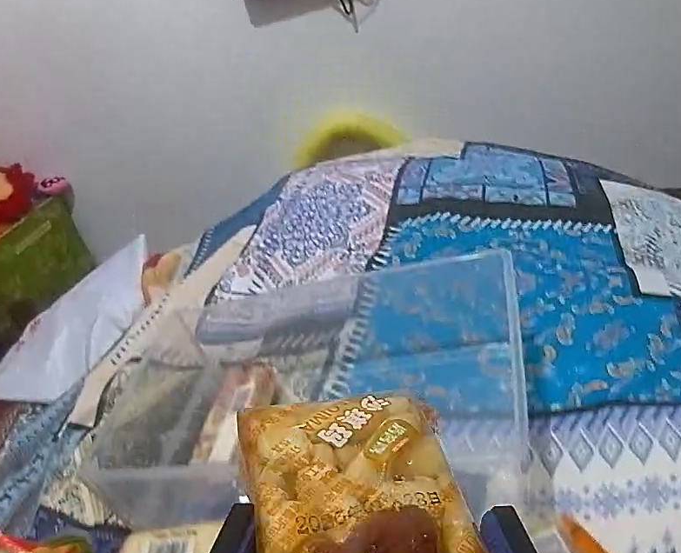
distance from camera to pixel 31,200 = 5 feet
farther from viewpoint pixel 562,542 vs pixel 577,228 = pixel 577,228
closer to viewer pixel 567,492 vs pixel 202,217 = pixel 567,492
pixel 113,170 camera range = 5 feet
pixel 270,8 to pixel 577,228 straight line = 4 feet
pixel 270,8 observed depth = 4 feet
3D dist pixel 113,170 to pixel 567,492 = 6 feet
